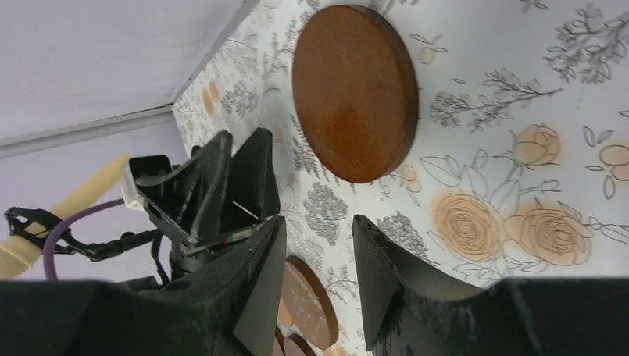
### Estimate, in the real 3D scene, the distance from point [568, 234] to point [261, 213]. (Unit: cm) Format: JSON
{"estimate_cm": 21.0}

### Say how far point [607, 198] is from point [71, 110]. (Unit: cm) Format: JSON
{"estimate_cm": 62.9}

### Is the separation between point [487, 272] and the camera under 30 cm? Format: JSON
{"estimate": true}

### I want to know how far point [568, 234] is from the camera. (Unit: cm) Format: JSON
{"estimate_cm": 13.5}

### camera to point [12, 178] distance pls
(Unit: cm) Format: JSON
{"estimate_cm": 60.4}

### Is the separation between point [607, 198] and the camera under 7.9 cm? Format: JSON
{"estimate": false}

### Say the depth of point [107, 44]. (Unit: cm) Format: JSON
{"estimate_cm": 32.4}

